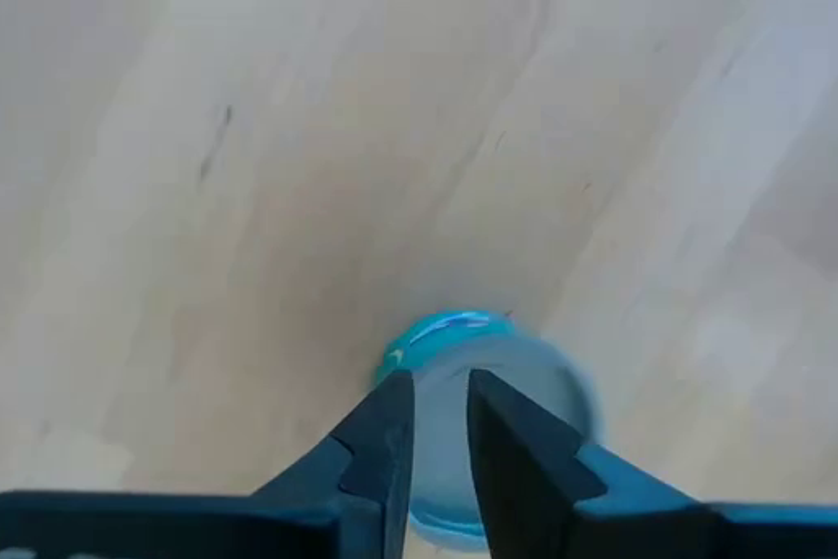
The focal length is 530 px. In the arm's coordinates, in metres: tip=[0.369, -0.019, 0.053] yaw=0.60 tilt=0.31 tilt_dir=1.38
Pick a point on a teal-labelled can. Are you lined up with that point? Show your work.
Teal-labelled can: at (454, 342)
Spot straight below the gripper: (380, 336)
Offset right in the picture ≈ 0.021 m
Offset up in the picture ≈ -0.001 m
Picture right, in the arm's axes = (cos(yaw), sin(yaw)) = (cos(0.60), sin(0.60)) = (0.825, 0.565)
Picture up, in the arm's axes = (-sin(yaw), cos(yaw)) = (-0.565, 0.825)
Move = offset right · picture right + offset up · picture up = 0.021 · (0.825, 0.565) + (-0.001) · (-0.565, 0.825) = (0.018, 0.011) m
Goal = tip + move = (0.369, -0.019) + (0.018, 0.011) = (0.387, -0.008) m
Length of the move = √(0.018² + 0.011²) = 0.021 m
Lined up (within 0.02 m)? 0.021 ≥ 0.02, so no
